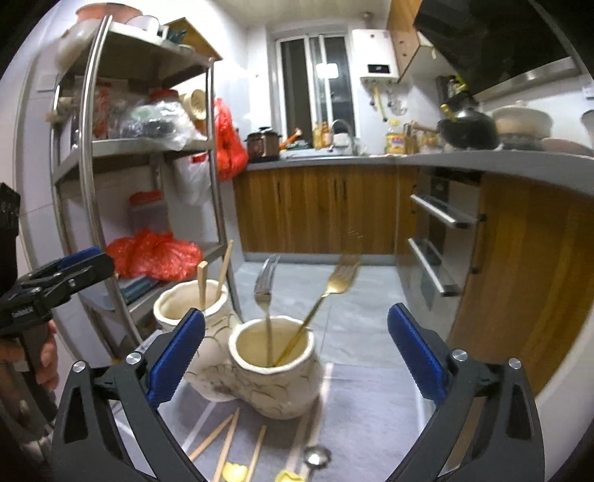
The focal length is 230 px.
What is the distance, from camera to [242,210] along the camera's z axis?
172.1cm

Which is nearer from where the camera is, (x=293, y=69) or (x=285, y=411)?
(x=285, y=411)

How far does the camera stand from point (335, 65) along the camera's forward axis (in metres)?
1.72

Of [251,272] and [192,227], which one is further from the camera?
[251,272]

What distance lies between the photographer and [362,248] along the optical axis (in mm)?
1609

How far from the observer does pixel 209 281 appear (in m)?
0.24

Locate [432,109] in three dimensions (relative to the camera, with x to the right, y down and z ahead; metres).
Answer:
(1.086, -1.097, 1.358)

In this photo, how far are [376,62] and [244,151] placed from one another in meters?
1.38

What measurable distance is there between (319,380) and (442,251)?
67.0 centimetres

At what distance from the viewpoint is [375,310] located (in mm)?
1149

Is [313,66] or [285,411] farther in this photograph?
[313,66]

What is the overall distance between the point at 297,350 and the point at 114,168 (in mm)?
959

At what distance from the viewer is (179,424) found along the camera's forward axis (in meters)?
0.18

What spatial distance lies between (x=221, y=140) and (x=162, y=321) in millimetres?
1412

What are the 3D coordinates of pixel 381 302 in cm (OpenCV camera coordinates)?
(47.5, 32.6, 120.8)

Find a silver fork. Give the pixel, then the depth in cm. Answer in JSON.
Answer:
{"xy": [266, 297], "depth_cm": 22.7}

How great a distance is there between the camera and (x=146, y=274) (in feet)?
1.82

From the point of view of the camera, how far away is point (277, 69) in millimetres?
1820

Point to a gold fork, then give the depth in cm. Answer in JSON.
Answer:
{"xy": [341, 281], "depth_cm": 20.7}

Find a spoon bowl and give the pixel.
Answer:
[316,457]
